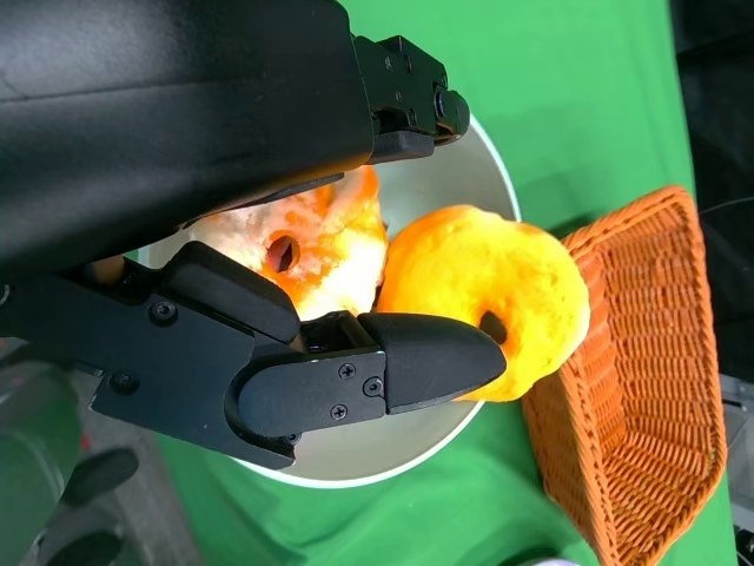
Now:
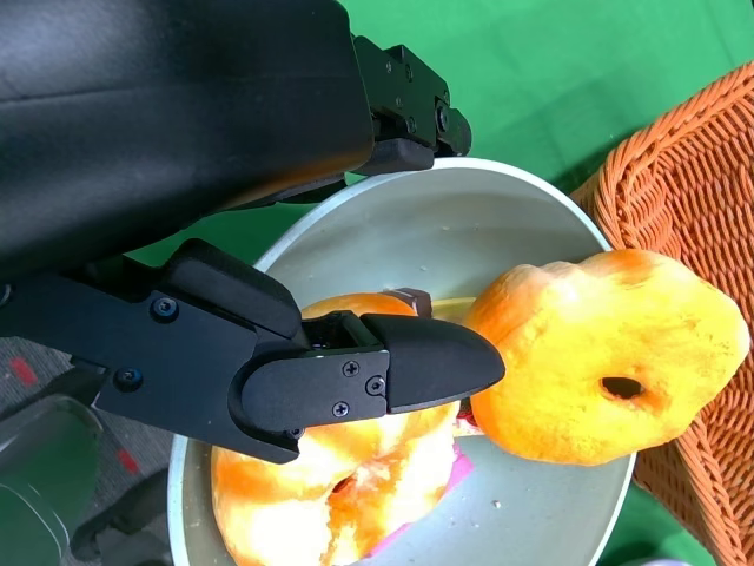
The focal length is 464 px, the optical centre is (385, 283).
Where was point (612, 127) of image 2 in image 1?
[568, 212]
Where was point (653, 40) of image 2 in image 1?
[608, 147]
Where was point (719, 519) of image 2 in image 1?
[602, 522]
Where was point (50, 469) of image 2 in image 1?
[48, 428]
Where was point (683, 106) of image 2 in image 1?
[616, 213]
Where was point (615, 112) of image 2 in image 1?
[572, 199]
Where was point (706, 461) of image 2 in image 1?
[599, 477]
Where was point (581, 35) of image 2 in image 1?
[554, 137]
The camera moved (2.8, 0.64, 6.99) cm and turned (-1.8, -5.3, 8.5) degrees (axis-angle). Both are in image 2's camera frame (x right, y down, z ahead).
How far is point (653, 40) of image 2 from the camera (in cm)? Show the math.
Same point in image 1: (608, 147)
Lens distortion: small
Corrected for the turn = (608, 147) rotated by (1.8, 5.3, -8.5) degrees = (641, 87)
Shift in y = 87 - 40 = 47 px
Pixels from centre = 87 - 283 = -196 px
Depth = (focal length * move down - pixels from centre * move ahead) / shift = (464 * 0.64 - (-196) * 6.99) / 47 = (296.96 - (-1370.04)) / 47 = 1667 / 47 = 35.5 cm
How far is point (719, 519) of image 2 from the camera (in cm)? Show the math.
Same point in image 1: (602, 522)
Lens distortion: small
Corrected for the turn = (602, 522) rotated by (1.8, 5.3, -8.5) degrees = (687, 477)
Shift in y = 477 - 519 = -42 px
Pixels from centre = 477 - 283 = 194 px
Depth = (focal length * move down - pixels from centre * move ahead) / shift = (464 * 0.64 - 194 * 6.99) / (-42) = (296.96 - 1356.06) / (-42) = -1059.1 / (-42) = 25.2 cm
